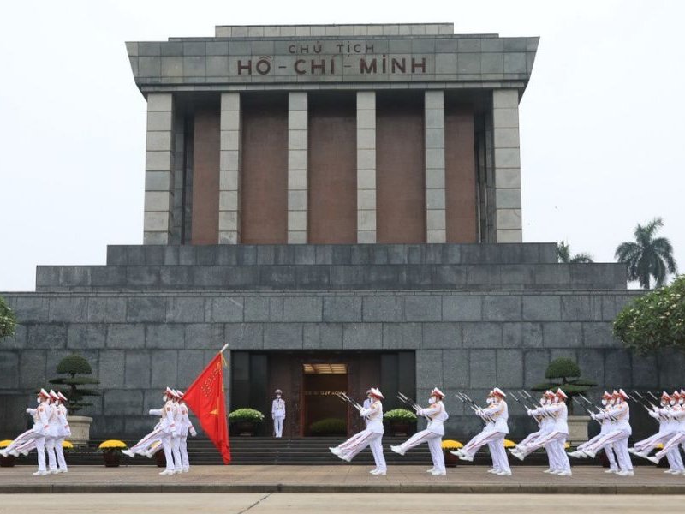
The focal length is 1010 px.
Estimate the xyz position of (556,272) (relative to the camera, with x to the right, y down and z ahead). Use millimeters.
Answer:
(7736, 571, 36747)

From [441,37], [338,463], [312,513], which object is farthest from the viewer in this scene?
[441,37]

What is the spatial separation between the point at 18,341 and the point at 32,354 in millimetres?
735

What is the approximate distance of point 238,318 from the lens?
33.7 m

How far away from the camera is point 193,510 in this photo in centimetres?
1404

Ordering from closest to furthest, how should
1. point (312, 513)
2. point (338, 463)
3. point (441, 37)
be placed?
1. point (312, 513)
2. point (338, 463)
3. point (441, 37)

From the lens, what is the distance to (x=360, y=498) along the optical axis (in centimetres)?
1705

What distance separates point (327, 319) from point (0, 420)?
10957 millimetres

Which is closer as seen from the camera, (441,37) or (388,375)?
(388,375)

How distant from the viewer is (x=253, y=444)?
100 feet

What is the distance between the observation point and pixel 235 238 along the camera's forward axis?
41461 millimetres

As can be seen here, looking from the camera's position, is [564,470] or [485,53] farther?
[485,53]

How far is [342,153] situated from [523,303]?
1370 cm

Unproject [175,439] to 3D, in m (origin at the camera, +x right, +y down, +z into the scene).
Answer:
(-3.92, 4.30, 23.73)

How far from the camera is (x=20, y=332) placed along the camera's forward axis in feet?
111

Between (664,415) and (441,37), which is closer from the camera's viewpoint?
(664,415)

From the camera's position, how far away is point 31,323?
33.8 meters

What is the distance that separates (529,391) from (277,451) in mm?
8558

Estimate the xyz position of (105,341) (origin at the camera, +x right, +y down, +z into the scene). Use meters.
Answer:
(-7.86, 2.80, 33.40)

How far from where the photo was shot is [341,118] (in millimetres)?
44826

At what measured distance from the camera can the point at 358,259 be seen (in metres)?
38.4

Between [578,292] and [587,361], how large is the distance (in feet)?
7.64

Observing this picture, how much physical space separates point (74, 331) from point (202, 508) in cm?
2028
